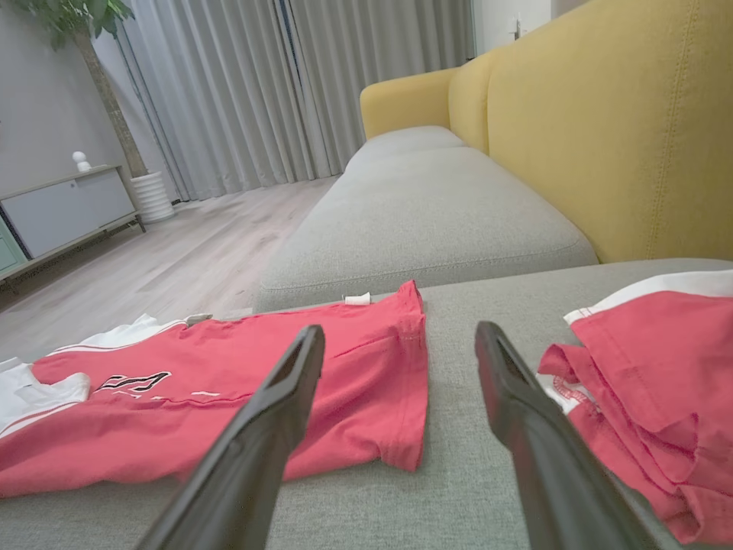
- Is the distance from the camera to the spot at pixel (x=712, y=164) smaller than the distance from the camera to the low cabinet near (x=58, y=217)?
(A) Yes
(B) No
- (A) Yes
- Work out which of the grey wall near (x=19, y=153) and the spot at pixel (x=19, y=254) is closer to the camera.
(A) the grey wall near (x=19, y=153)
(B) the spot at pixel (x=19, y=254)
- (B) the spot at pixel (x=19, y=254)
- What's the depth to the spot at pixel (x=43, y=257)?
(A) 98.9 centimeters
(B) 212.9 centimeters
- (B) 212.9 centimeters
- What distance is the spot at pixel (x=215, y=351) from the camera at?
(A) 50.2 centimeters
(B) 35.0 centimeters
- (B) 35.0 centimeters
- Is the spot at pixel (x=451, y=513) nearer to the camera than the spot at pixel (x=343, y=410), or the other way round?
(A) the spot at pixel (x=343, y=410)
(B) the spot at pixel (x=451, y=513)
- (B) the spot at pixel (x=451, y=513)
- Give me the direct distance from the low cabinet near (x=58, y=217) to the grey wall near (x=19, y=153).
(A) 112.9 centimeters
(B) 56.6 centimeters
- (B) 56.6 centimeters
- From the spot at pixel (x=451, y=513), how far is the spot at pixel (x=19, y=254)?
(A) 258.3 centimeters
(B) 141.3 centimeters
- (A) 258.3 centimeters
